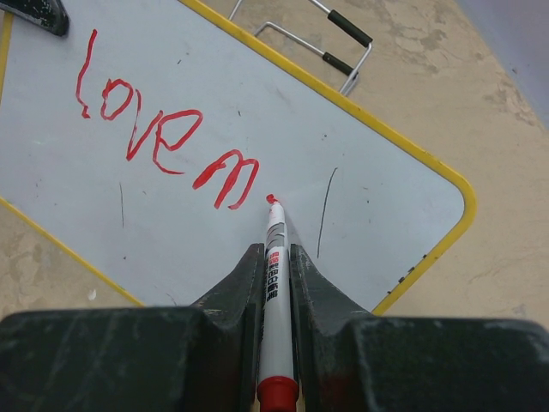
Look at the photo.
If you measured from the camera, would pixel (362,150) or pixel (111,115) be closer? Pixel (362,150).
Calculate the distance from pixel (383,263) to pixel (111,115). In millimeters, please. Roughly 192 millimeters.
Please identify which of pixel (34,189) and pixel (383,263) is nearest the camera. Pixel (383,263).
